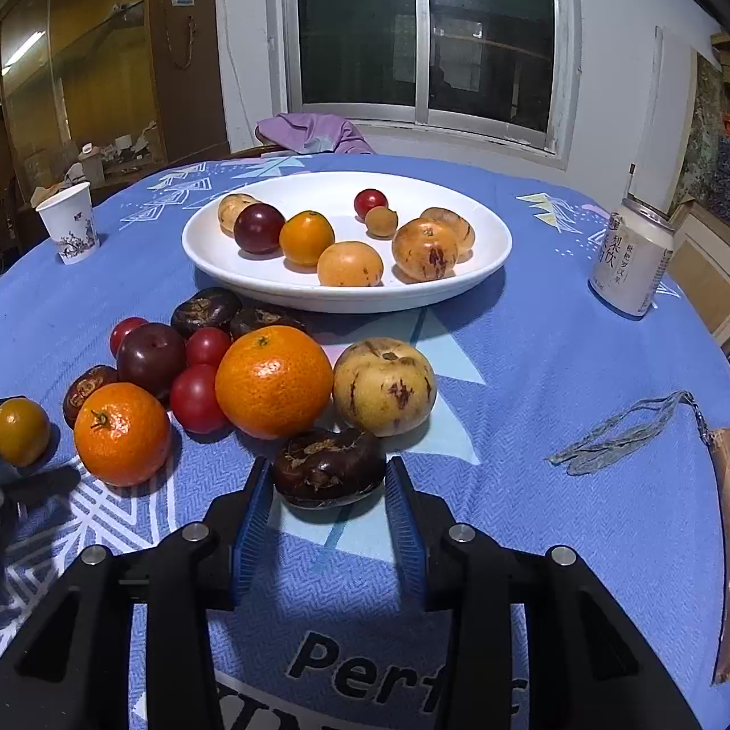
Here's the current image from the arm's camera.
Question: To set a cup down right next to the red tomato at (193, 404), which side of the image should it go on, left or right?
Answer: left

Question: With pixel columns counted from the left edge, is the centre column minus the red tomato at (193, 404)'s column negative or positive?
Answer: positive

